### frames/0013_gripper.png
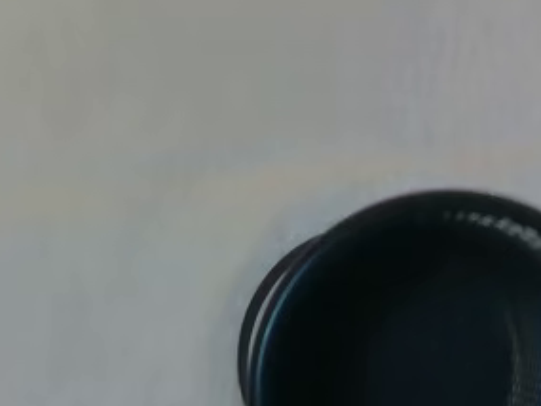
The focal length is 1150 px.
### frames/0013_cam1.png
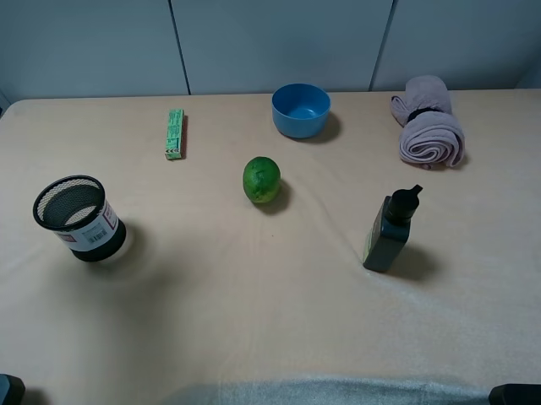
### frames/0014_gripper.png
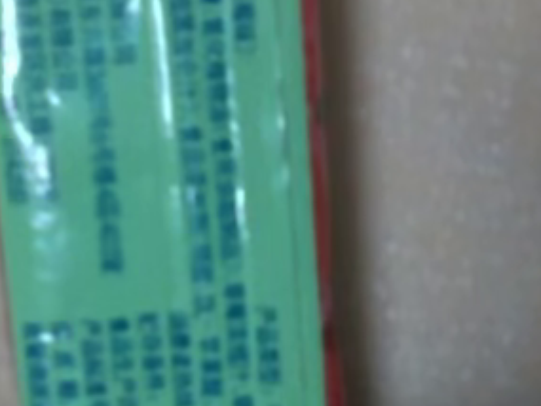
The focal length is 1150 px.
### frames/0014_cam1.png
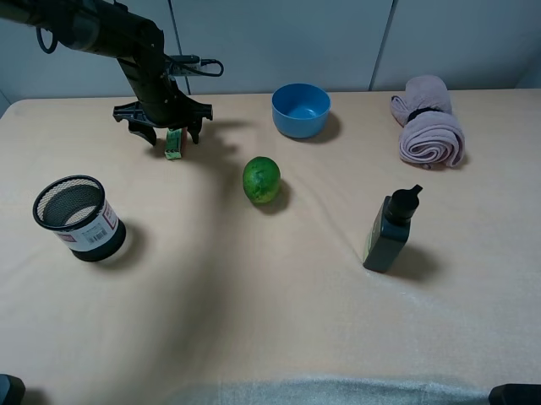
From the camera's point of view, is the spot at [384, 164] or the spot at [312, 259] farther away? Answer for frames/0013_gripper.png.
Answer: The spot at [384, 164]
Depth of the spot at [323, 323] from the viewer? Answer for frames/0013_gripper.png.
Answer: Around 34.3 centimeters
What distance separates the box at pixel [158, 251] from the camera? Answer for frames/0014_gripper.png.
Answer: Around 10.5 centimeters
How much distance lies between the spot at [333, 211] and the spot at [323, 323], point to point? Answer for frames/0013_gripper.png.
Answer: Around 3.8 centimeters
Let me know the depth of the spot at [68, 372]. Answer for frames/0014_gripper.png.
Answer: Around 10.6 centimeters
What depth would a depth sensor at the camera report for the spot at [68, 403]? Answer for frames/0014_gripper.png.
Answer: Around 10.6 centimeters
